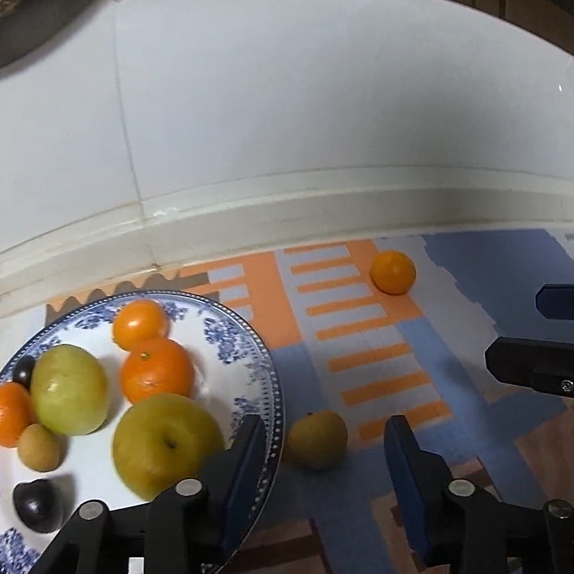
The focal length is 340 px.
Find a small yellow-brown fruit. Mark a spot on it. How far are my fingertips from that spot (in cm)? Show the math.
Where the fingertips would meet: pixel (323, 426), depth ≈ 13.1 cm
Small yellow-brown fruit: pixel (316, 438), depth ≈ 14.1 cm
Ahead = object depth - fingertip depth = 14.1 - 13.1 = 1.0 cm
Right of the fingertips ≈ -0.3 cm
Down from the fingertips ≈ 0.8 cm
Total distance = √(ahead² + right² + down²) = √(1.0² + (-0.3)² + 0.8²) = 1.3 cm
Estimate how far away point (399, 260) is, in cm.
23.3
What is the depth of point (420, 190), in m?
0.304
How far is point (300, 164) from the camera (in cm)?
27.0
